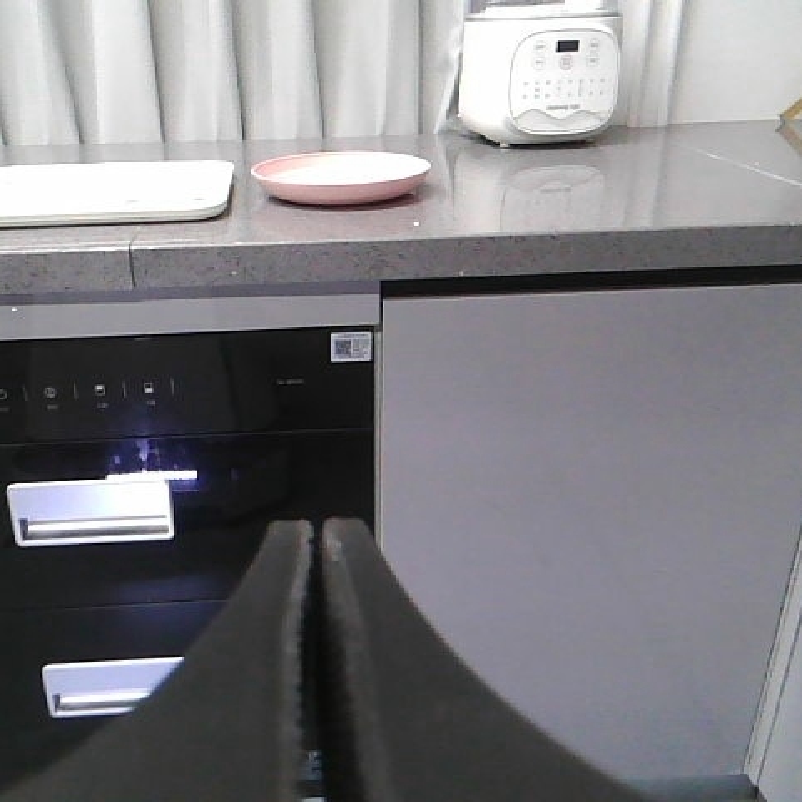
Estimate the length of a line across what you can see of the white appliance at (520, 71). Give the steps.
Physical span: about 21.5 cm
Edge pixels: (461, 71), (619, 71)
Span in pixels = 619 - 461 = 158 px
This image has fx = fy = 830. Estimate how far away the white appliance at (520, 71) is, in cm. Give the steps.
Depth = focal length * physical span / span in pixels = 830 * 21.5 / 158 = 112.9 cm
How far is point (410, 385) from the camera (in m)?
0.817
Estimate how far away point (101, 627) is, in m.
0.928
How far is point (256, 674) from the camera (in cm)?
7.8
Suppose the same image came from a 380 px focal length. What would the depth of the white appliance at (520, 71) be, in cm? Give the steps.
Depth = focal length * physical span / span in pixels = 380 * 21.5 / 158 = 51.7 cm
